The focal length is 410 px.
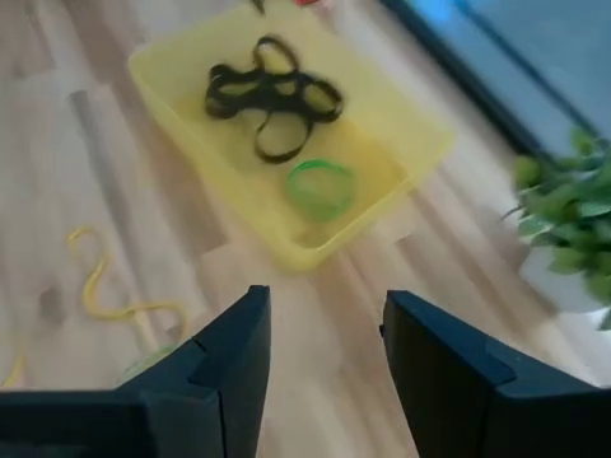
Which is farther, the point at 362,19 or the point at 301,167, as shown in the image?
the point at 362,19

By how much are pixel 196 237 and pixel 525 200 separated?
26.7 cm

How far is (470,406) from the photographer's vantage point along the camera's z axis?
0.064 m

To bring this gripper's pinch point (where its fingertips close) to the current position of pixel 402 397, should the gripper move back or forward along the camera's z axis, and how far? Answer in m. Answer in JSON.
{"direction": "back", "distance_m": 0.018}

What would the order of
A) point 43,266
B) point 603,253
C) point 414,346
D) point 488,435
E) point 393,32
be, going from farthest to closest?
1. point 393,32
2. point 43,266
3. point 603,253
4. point 414,346
5. point 488,435

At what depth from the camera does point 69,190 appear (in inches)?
14.44

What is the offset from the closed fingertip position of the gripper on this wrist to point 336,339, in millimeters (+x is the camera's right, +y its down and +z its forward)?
(18, 70, 226)

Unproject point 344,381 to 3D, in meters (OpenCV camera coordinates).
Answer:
(0.030, 0.118, 0.322)

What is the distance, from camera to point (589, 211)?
265 mm

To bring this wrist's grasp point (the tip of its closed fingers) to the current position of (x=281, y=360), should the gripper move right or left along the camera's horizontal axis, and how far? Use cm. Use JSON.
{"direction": "left", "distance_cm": 2.6}

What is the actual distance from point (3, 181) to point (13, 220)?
0.147ft

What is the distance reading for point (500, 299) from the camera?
37.1cm

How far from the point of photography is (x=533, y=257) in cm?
36.6

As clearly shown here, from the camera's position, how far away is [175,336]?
1.051ft

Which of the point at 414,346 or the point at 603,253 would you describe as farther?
the point at 603,253

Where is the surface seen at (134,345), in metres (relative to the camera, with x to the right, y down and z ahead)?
(-0.132, 0.090, 0.313)

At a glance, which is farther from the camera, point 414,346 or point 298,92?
point 298,92

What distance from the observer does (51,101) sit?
1.348 ft

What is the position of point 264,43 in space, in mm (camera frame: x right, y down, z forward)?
(-46, -203, 453)

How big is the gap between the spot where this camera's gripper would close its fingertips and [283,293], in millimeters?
243

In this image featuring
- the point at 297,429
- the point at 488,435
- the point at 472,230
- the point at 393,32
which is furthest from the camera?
the point at 393,32

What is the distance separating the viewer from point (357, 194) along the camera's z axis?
1.317 ft

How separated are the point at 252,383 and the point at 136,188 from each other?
337 millimetres

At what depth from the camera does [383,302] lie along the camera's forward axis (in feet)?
1.167

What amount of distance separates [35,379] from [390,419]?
26.4 cm

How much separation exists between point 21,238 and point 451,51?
1.643 ft

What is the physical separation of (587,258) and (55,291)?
391 mm
